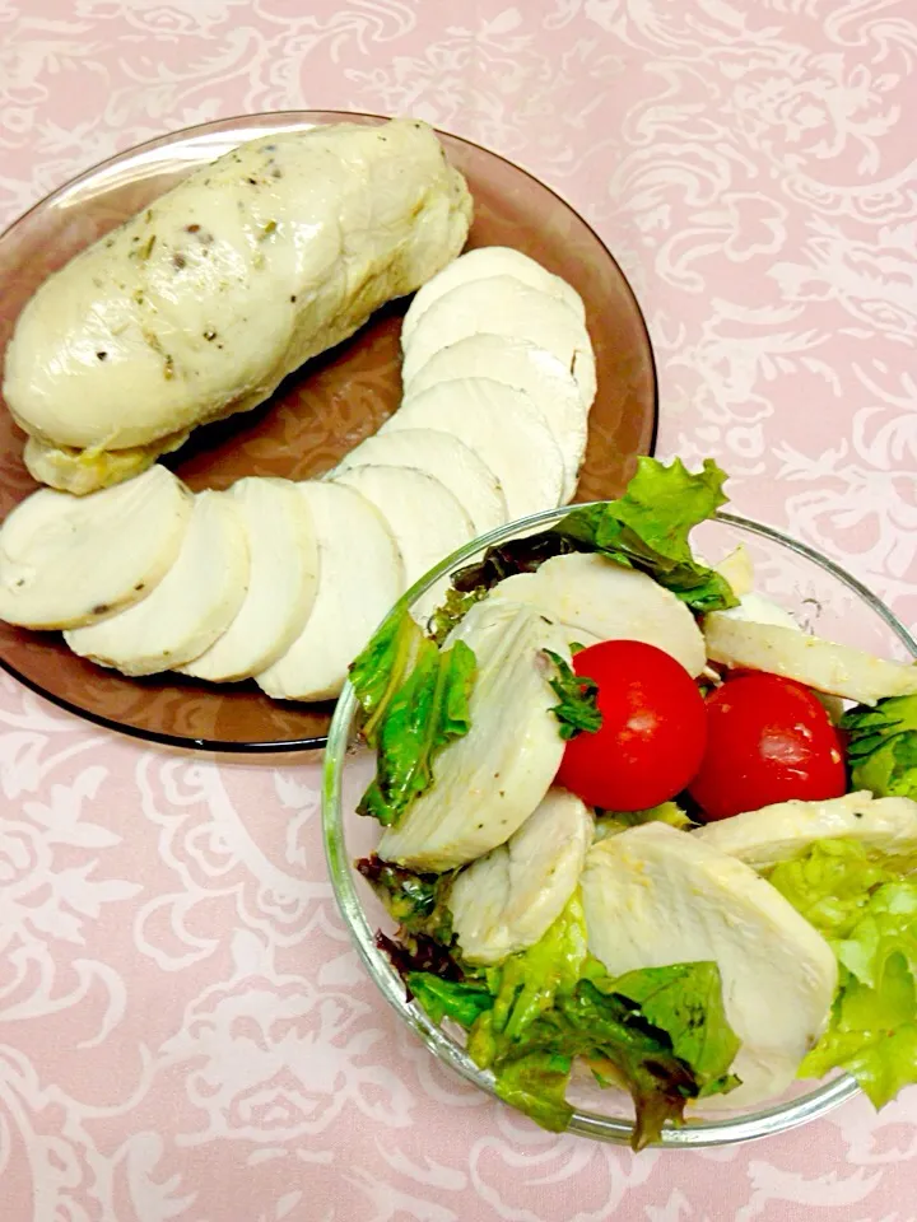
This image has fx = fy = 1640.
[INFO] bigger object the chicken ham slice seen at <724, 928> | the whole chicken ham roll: the whole chicken ham roll
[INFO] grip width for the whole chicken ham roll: 0.063 metres
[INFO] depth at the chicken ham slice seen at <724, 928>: 0.338 metres
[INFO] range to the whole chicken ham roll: 0.474 metres
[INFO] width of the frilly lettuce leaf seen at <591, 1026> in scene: 0.050 metres
